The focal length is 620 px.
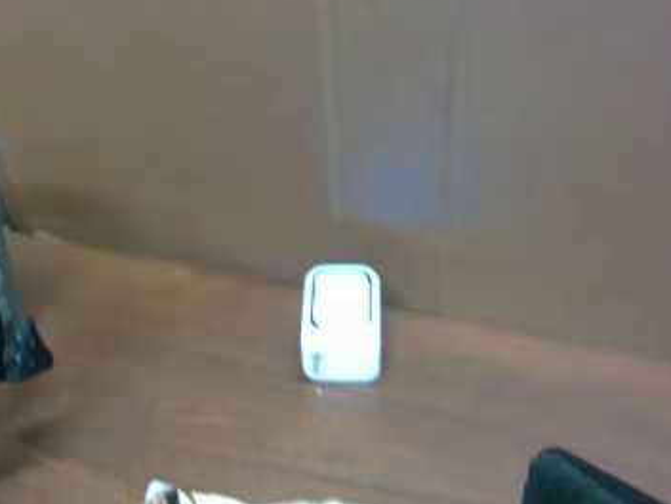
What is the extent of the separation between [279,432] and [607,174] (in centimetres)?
43.3

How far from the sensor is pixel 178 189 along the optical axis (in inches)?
36.07

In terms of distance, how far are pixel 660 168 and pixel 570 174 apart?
0.08 metres

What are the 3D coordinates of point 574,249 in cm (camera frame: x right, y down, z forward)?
(25.6, -0.3, 72.8)

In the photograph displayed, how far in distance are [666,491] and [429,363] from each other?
0.26 meters

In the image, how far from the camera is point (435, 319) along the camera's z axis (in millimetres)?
839

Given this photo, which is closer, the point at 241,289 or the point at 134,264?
the point at 241,289

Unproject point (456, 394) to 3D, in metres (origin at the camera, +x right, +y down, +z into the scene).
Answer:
(0.132, 0.160, 0.729)

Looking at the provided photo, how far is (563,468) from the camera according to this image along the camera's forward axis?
9.1 centimetres

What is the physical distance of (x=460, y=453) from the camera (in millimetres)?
661

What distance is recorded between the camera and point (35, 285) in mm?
946

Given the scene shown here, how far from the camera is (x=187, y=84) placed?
0.81 m

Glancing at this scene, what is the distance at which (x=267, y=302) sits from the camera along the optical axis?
886 mm

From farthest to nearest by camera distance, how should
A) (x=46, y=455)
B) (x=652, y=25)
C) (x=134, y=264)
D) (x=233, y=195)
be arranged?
(x=134, y=264) → (x=233, y=195) → (x=46, y=455) → (x=652, y=25)

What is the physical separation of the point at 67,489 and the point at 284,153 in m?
0.48

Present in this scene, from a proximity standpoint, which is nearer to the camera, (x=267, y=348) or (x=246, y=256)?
(x=267, y=348)

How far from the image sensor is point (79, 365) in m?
0.79
